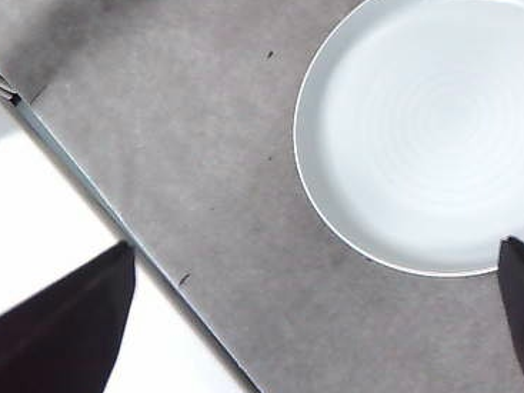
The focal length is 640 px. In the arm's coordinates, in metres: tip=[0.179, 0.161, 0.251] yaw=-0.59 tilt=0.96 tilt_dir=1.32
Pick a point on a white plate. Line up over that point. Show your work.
White plate: pixel (463, 116)
Spot straight below the gripper: (523, 386)
Error right in the picture ≈ -0.010 m
Error up in the picture ≈ 0.140 m
Picture right, in the arm's axes = (cos(yaw), sin(yaw)) = (cos(-0.59), sin(-0.59)) = (0.831, -0.556)
Picture up, in the arm's axes = (-sin(yaw), cos(yaw)) = (0.556, 0.831)
Move = error right × picture right + error up × picture up = -0.010 × (0.831, -0.556) + 0.140 × (0.556, 0.831) = (0.070, 0.122) m
Target = tip + move = (0.179, 0.161) + (0.070, 0.122) = (0.249, 0.283) m
Length of the move = √(0.070² + 0.122²) = 0.141 m
Lined up before the move (within 0.02 m)? 0.141 ≥ 0.02, so no
